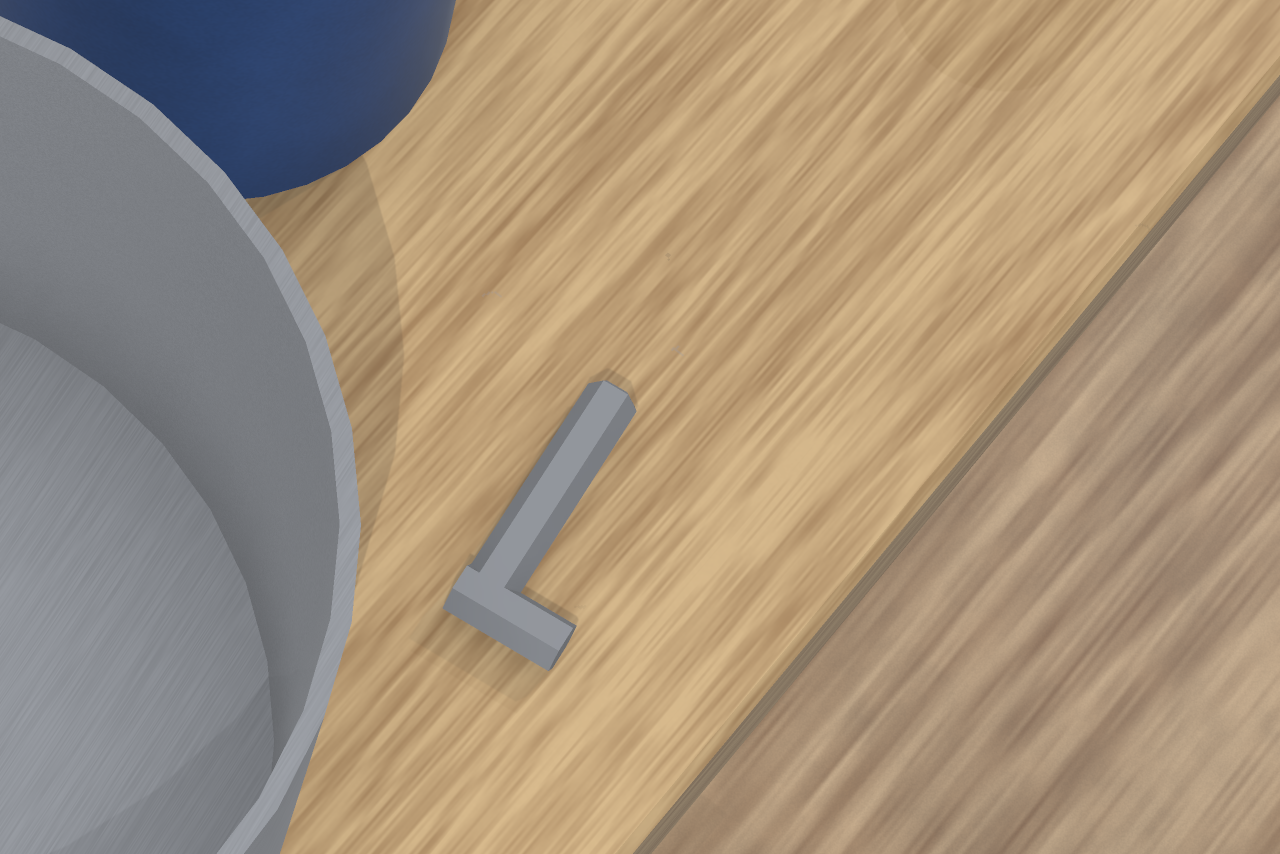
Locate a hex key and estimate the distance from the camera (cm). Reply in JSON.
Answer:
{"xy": [537, 528], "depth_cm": 74.1}

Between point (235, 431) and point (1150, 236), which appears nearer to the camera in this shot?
point (235, 431)

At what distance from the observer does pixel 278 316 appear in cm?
66.1

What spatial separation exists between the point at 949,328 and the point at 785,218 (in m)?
0.03

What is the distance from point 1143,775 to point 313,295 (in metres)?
1.02

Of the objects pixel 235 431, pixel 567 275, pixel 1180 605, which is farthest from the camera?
pixel 1180 605

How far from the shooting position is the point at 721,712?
0.74m

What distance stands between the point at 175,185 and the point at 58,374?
8.3 cm

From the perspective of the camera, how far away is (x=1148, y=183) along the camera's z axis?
79.3 centimetres

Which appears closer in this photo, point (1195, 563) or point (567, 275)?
point (567, 275)

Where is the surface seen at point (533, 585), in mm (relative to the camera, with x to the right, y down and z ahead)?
(-17, 26, 746)

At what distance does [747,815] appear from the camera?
5.610 feet

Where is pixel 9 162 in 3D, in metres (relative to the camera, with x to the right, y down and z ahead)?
(-0.096, -0.040, 0.698)

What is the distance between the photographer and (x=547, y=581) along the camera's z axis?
74.7cm

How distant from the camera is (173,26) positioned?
71.1cm

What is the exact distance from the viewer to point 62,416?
742 mm

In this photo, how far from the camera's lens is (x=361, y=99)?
2.463ft

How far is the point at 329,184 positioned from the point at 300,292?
0.381ft
